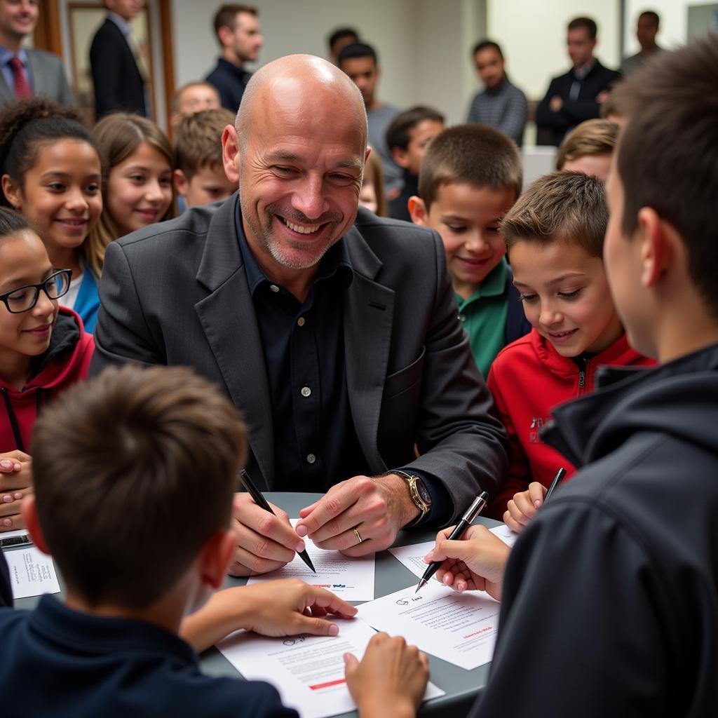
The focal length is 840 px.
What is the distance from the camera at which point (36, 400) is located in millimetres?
2131

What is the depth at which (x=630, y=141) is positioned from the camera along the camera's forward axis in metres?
0.89

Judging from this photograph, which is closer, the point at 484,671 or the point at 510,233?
the point at 484,671

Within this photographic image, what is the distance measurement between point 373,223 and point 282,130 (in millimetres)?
411

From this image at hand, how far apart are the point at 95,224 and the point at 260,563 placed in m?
1.97

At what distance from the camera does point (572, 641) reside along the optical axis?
0.79 m

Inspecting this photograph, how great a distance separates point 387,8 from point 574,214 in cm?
856

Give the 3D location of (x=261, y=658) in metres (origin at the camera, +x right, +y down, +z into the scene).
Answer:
(-0.14, 0.42, 1.18)

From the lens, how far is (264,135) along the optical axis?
1.87 m

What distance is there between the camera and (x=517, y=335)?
8.45ft

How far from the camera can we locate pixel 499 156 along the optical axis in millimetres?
2752

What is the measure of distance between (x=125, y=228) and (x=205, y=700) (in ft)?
9.05

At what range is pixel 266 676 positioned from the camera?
113cm

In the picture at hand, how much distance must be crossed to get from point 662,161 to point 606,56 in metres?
9.49

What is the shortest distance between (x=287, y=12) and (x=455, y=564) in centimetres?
869

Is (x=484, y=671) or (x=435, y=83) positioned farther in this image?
(x=435, y=83)

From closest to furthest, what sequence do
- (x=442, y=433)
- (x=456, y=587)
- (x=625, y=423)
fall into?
1. (x=625, y=423)
2. (x=456, y=587)
3. (x=442, y=433)

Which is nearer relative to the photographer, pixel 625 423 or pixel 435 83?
pixel 625 423

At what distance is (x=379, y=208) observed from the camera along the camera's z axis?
4023 millimetres

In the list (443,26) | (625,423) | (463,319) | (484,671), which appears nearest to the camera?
(625,423)

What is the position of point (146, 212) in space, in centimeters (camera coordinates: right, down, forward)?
(-84, -58, 331)

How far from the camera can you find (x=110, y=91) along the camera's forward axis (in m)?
5.26

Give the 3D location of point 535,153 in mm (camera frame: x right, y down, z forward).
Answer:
(1355, -1581, 6445)
